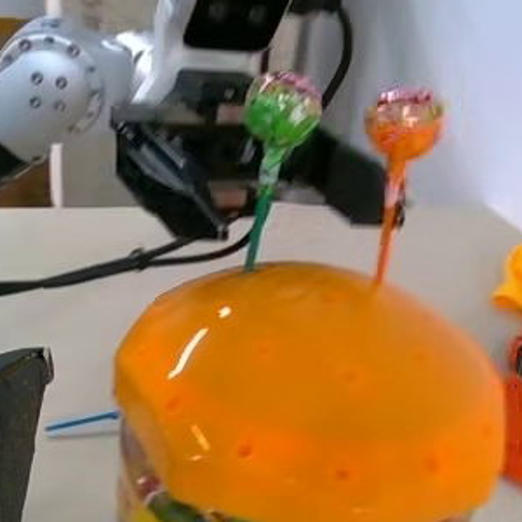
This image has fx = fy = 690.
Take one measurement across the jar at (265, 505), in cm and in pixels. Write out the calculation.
True size ≈ 12.6 cm
Edges: (119, 505), (479, 505)
Apparent size = 479 − 119 = 360 px
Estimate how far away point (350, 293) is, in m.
0.253
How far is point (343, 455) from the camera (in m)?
0.205
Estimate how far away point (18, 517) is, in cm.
8.7
